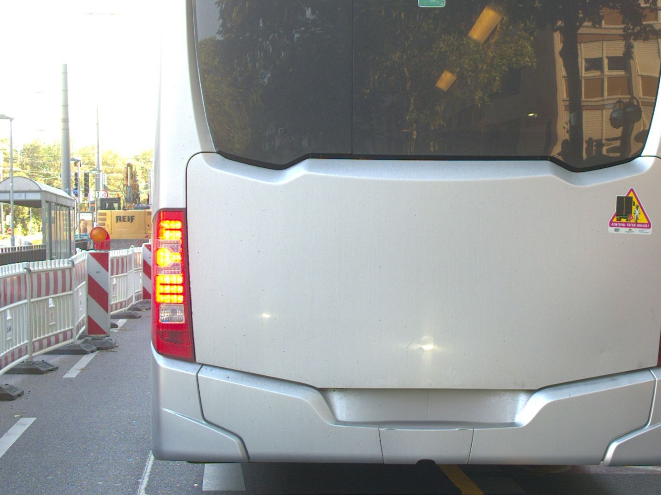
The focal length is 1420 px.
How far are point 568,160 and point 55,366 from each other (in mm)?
9096

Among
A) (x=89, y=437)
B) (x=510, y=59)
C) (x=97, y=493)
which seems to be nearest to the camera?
(x=510, y=59)

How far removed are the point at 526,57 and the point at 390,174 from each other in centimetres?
79

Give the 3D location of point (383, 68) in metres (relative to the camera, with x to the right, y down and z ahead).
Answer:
(0.23, -0.78, 6.23)

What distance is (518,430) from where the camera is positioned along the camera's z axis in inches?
248

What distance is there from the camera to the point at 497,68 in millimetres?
6290

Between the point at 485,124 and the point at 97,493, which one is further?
the point at 97,493

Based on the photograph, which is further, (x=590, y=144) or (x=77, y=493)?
(x=77, y=493)

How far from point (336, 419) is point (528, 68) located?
1.77 m

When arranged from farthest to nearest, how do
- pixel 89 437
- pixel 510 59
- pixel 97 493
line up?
pixel 89 437 → pixel 97 493 → pixel 510 59

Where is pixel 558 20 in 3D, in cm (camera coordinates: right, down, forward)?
(101, -99, 623)

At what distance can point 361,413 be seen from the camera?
6.30 metres

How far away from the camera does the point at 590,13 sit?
20.6ft

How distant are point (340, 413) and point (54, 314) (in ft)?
30.6

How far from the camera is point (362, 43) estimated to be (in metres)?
6.28

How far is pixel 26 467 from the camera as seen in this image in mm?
8851

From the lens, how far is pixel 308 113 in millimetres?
6252

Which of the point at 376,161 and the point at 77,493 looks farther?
the point at 77,493

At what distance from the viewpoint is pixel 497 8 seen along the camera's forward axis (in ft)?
20.7

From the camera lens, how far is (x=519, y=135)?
624cm

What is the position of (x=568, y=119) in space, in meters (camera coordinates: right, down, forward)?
(1.05, -0.57, 6.24)

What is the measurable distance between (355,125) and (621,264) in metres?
1.33

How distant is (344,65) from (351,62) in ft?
0.29
